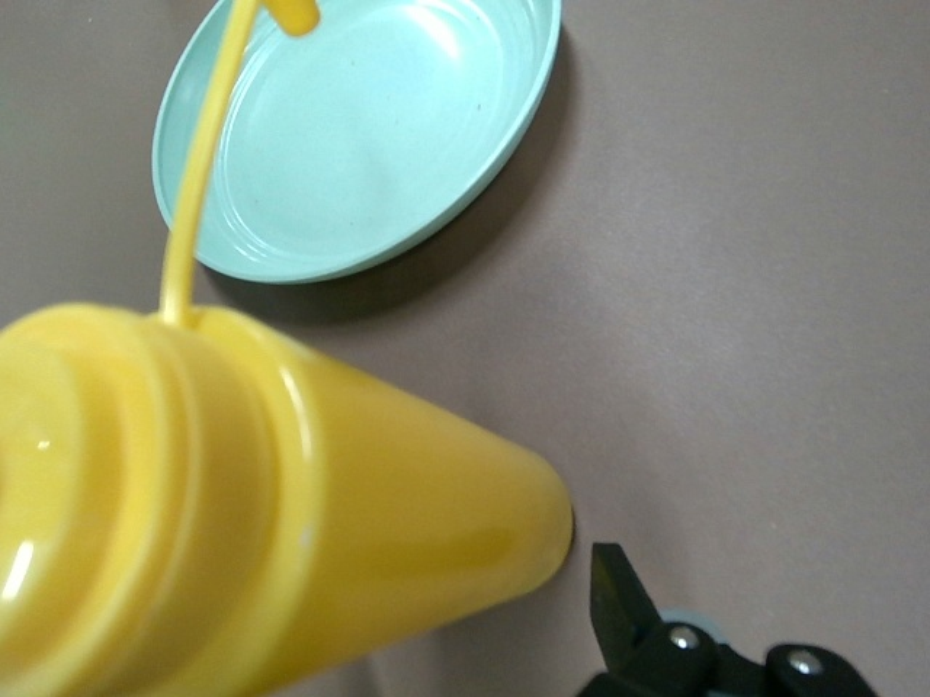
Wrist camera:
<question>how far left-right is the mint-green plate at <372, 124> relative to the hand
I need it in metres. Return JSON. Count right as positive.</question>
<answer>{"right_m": -0.031}</answer>
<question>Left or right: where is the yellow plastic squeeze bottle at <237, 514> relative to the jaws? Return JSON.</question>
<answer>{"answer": "left"}</answer>
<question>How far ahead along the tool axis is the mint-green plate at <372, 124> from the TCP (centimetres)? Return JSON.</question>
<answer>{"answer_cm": 10.5}</answer>
